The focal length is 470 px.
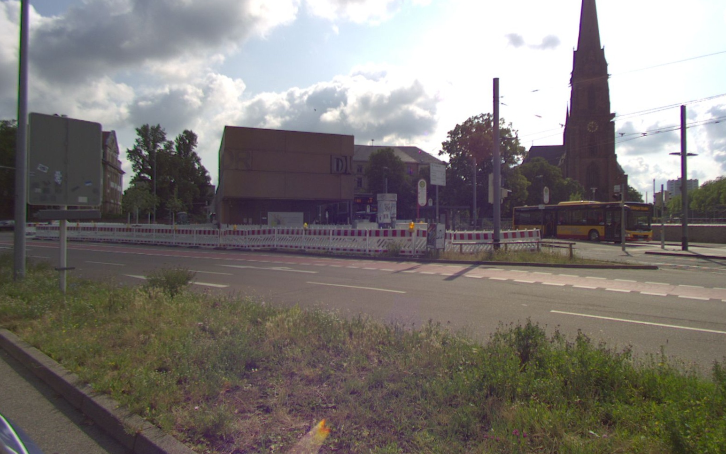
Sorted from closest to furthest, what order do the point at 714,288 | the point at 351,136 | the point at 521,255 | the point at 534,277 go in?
the point at 714,288
the point at 534,277
the point at 521,255
the point at 351,136

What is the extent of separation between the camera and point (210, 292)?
1073 cm

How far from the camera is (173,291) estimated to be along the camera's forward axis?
9007 mm

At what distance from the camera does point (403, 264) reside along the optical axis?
15.7 metres

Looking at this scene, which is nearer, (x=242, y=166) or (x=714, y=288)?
(x=714, y=288)

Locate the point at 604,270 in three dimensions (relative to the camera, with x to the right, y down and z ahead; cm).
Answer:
(723, 129, 1370)

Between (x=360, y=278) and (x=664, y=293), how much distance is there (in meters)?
6.96

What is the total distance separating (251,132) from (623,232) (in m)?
25.4

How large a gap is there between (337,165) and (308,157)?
87.7 inches

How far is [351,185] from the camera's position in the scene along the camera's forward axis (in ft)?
113

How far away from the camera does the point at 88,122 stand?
9301 mm

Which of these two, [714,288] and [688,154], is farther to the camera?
[688,154]

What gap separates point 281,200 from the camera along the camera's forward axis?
33.0 meters

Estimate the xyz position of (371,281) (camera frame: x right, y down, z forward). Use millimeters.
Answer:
(215, 1314, 11754)

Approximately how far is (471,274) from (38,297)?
9680 mm

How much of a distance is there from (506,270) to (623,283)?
3382 millimetres

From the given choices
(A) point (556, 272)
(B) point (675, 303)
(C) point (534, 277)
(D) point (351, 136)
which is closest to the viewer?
(B) point (675, 303)

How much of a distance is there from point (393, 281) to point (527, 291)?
3317 mm

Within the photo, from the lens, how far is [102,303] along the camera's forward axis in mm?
7681

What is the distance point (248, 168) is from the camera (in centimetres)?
3222

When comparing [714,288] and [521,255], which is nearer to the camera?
[714,288]

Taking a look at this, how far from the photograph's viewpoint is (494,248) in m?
18.5

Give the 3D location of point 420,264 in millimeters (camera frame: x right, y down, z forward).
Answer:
(1917, 1226, 15601)
